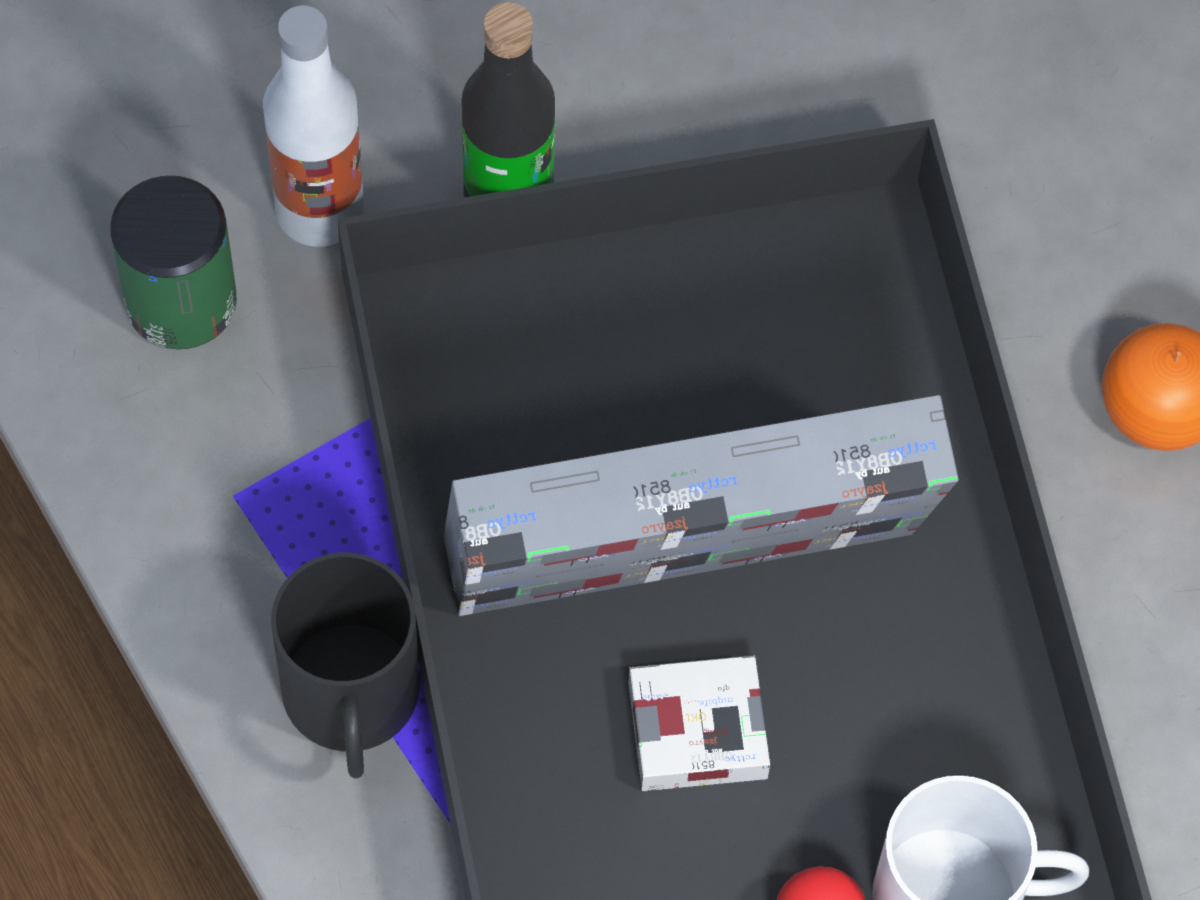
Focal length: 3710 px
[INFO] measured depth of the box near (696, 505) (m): 2.2
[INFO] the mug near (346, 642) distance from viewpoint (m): 2.4
